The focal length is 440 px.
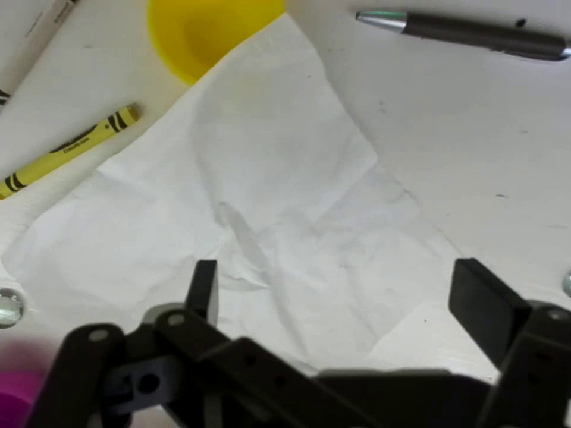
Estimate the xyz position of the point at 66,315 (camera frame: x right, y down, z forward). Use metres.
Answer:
(-0.122, 0.057, 0.236)

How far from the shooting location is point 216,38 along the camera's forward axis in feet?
0.700

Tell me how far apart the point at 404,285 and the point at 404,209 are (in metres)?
0.048

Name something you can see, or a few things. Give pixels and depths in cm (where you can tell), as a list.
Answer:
- crumpled white paper (257, 208): 24.0 cm
- clear glass bead (3, 308)
- yellow cup (195, 41): 21.0 cm

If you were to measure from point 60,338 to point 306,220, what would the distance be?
0.509 ft

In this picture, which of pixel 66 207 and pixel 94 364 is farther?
pixel 66 207

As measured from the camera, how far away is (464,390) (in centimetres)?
9.4

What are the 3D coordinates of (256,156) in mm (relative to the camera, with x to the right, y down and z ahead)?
(-16, -31, 231)

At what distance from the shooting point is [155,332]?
0.109 m

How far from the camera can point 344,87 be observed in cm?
23.8

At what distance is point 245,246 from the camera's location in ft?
0.781

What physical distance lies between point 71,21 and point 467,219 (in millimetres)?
242

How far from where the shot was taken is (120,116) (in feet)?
0.705

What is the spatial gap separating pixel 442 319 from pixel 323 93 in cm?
16.0

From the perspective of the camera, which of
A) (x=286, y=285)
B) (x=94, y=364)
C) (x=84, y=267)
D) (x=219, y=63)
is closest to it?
(x=94, y=364)

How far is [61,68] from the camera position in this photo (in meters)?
0.211

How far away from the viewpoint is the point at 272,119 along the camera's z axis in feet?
0.735

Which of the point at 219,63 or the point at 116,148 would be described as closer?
the point at 219,63
